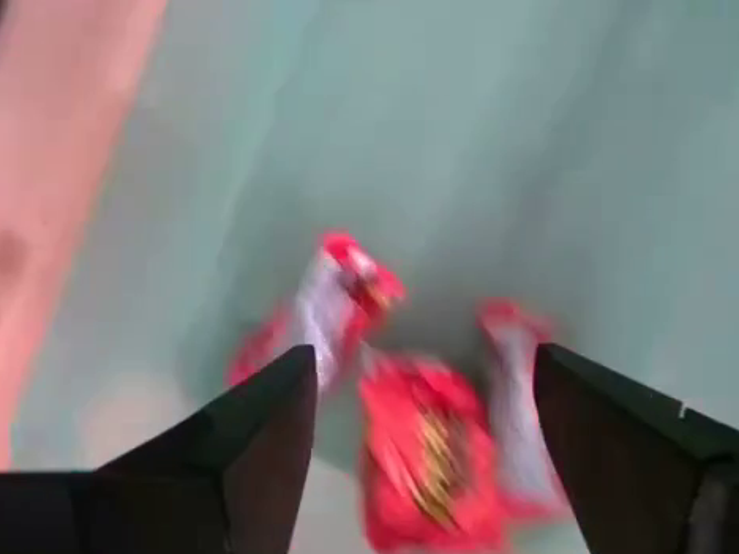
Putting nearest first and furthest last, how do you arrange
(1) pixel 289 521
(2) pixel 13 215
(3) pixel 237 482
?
(3) pixel 237 482 < (1) pixel 289 521 < (2) pixel 13 215

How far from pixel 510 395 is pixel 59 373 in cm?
17.4

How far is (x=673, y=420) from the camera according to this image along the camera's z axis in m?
0.070

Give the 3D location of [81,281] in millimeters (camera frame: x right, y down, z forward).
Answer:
(-113, 2, 203)

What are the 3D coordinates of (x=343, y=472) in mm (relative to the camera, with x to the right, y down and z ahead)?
(-10, 74, 192)

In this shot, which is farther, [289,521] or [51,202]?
[51,202]

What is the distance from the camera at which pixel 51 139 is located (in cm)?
20.3

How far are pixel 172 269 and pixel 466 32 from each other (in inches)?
5.49

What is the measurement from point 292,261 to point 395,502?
0.298ft

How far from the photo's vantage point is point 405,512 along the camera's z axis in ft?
0.513

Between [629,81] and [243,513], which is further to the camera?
[629,81]

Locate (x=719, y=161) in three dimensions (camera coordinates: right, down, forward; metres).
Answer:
(0.121, -0.040, 0.173)

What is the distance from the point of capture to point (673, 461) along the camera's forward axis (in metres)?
0.062

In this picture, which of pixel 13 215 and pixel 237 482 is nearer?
pixel 237 482

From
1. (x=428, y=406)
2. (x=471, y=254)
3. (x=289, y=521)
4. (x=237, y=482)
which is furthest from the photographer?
(x=471, y=254)

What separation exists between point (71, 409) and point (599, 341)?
0.668ft

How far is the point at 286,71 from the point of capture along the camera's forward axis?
19.0 centimetres

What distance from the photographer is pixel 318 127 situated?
18.9 cm

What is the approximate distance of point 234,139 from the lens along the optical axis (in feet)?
0.634

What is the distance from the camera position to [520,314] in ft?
0.597

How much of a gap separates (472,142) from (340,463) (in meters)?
0.128

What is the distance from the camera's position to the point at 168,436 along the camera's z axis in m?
0.067

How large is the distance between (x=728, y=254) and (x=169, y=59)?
0.215m
